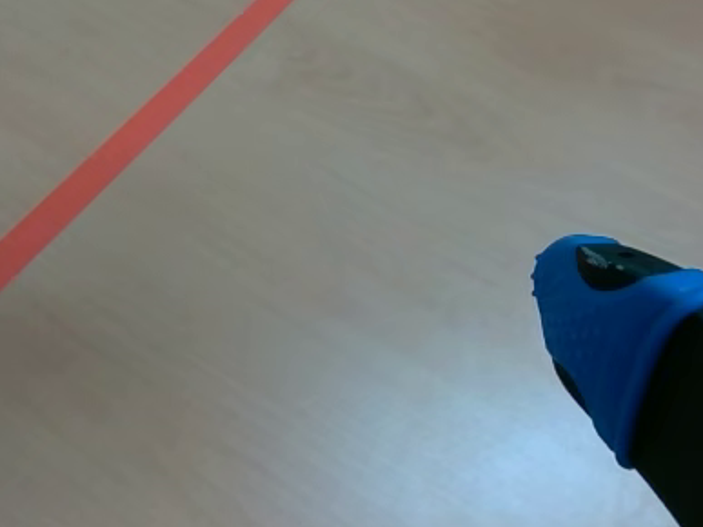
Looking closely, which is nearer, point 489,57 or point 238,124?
point 238,124

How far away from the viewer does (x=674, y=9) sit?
51.3 cm

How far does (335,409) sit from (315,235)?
0.093 m

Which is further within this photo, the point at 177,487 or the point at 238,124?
the point at 238,124

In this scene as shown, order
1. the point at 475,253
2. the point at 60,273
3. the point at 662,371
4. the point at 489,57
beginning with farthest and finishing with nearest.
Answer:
the point at 489,57 → the point at 475,253 → the point at 60,273 → the point at 662,371

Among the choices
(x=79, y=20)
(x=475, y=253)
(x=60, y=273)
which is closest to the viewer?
(x=60, y=273)

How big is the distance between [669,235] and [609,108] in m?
0.095

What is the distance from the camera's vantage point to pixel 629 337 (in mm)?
93

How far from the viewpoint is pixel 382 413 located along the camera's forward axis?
0.318 metres

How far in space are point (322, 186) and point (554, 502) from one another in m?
0.190

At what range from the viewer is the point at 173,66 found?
0.411 m

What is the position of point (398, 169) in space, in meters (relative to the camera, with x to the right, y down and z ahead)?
(0.026, -0.052, 0.395)

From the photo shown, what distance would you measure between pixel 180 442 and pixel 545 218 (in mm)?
224

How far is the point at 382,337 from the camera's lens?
1.109 ft

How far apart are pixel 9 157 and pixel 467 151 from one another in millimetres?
250

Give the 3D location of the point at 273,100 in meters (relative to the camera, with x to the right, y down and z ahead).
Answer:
(-0.045, -0.094, 0.408)

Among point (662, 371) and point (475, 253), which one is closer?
point (662, 371)

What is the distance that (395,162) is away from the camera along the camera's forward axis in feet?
1.301

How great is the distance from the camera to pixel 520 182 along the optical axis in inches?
15.86

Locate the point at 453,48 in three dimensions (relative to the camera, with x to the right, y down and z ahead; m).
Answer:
(0.065, -0.138, 0.456)

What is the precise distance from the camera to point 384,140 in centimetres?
40.5

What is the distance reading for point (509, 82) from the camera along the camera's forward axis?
446 mm
